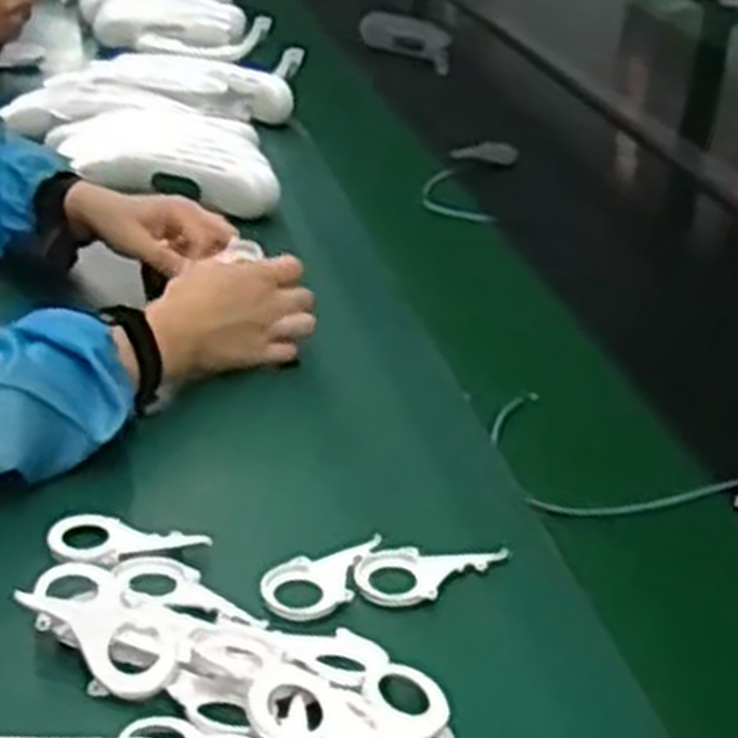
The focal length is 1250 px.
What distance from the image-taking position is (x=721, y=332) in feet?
6.060

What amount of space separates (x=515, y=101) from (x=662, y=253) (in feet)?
1.001

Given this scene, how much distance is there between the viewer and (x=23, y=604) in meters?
0.638

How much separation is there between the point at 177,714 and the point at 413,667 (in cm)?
12.3

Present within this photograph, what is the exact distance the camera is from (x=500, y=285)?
1176mm

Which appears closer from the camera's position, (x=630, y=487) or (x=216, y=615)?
(x=216, y=615)

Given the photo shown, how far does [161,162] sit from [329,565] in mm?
642

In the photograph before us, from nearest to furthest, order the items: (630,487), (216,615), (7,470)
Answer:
(216,615), (7,470), (630,487)

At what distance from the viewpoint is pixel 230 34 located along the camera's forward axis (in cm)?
184.8

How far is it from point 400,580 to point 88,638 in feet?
0.617

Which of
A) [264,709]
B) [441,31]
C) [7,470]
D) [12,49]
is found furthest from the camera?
[441,31]

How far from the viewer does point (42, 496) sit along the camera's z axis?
30.21 inches

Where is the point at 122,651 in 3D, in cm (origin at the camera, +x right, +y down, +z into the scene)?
(-12.5, 14.3, 61.9)

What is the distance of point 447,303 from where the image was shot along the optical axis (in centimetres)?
112.6

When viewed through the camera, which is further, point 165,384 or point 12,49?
point 12,49

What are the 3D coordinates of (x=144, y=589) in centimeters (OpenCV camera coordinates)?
(-12.6, 12.4, 69.1)

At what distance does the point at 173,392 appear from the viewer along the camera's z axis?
92.3 centimetres

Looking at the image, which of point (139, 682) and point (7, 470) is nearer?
point (139, 682)

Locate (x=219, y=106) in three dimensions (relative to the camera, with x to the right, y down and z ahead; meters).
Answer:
(-0.178, -0.308, 1.504)

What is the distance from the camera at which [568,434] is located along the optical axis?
914mm

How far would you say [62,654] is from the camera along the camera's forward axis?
25.01 inches

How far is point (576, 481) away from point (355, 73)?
0.929m

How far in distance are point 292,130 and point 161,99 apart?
0.548 ft
